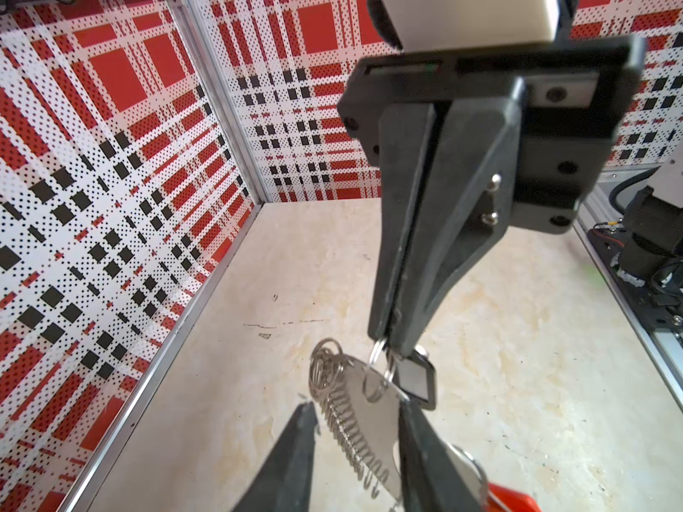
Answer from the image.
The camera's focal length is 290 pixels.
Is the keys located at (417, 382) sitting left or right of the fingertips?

right

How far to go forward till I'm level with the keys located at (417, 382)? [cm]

2.1 cm

